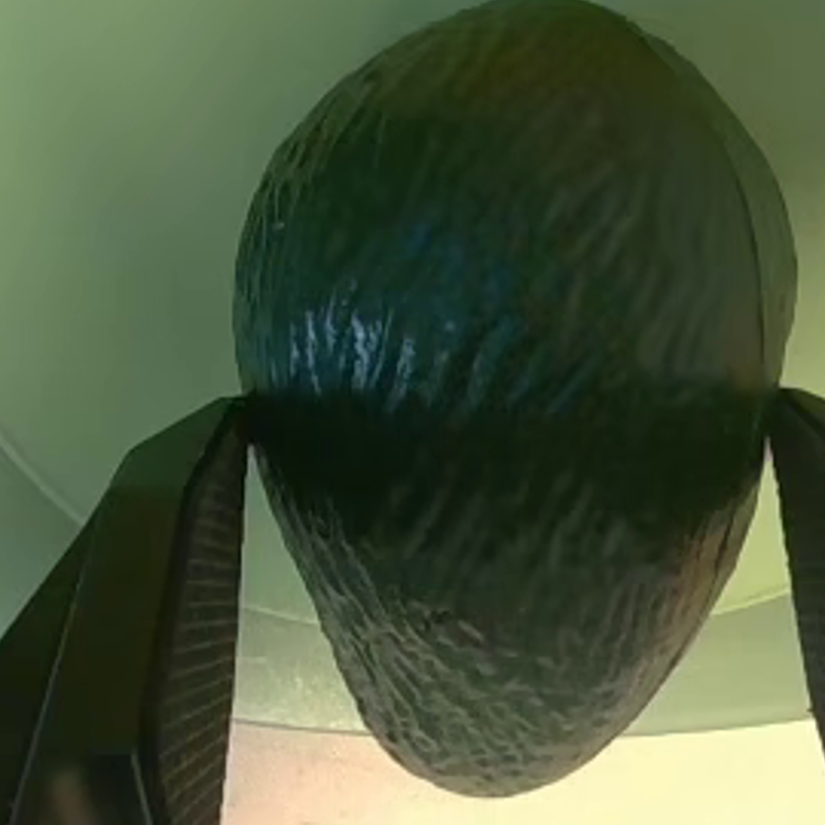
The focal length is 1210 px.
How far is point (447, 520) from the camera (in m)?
0.11
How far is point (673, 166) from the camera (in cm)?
10.6
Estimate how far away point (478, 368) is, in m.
0.10
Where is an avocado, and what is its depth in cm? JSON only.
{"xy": [514, 279], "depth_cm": 10.2}
